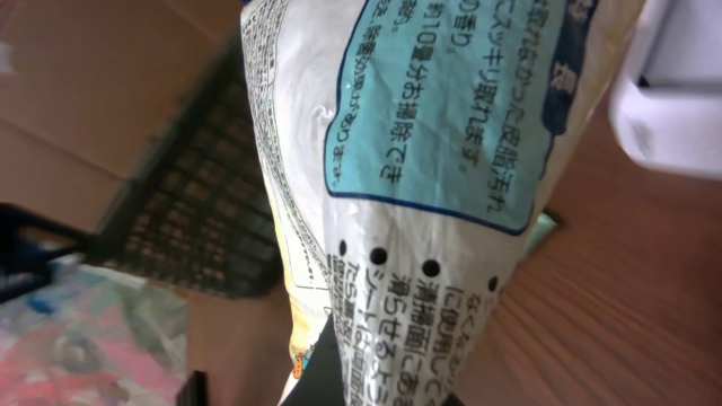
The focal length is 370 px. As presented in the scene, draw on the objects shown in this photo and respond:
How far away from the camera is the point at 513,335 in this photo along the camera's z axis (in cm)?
29.5

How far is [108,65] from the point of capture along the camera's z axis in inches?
29.29

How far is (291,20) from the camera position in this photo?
0.093 meters

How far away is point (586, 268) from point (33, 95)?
0.971 metres

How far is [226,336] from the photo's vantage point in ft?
2.205

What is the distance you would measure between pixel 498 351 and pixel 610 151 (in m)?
0.198

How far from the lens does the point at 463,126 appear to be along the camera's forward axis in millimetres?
62

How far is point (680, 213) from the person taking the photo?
0.837 ft

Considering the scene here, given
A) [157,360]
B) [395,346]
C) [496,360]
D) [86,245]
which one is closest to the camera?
[395,346]

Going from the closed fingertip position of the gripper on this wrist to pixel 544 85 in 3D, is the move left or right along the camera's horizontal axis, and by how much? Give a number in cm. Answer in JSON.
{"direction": "right", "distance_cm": 3.2}

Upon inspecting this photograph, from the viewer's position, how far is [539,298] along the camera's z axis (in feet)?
0.972

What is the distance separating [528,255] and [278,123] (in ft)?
0.959

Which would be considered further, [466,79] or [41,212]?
[41,212]

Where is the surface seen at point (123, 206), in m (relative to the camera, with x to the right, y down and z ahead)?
(-0.298, 0.007, 0.462)

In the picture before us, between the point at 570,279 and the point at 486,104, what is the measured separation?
0.278 meters

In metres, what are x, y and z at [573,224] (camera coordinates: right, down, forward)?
(0.182, 0.020, 0.306)

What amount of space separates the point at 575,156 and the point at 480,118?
0.333 m

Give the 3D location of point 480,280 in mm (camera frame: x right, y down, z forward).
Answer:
(20, 13, 61)

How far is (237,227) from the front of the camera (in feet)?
1.817

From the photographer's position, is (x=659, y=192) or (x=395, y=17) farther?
(x=659, y=192)

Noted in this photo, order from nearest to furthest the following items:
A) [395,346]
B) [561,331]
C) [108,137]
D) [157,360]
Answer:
[395,346] < [561,331] < [108,137] < [157,360]

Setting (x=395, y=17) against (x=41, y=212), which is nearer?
(x=395, y=17)

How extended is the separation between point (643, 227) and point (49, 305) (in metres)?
1.156

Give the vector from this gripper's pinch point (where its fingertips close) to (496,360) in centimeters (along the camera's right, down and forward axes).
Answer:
(11.3, 9.4, 20.0)

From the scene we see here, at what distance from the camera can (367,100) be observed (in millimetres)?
69

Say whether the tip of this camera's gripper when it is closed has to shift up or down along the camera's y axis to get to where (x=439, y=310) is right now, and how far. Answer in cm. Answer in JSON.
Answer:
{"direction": "up", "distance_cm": 1.7}

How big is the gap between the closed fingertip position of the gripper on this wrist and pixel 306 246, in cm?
2.7
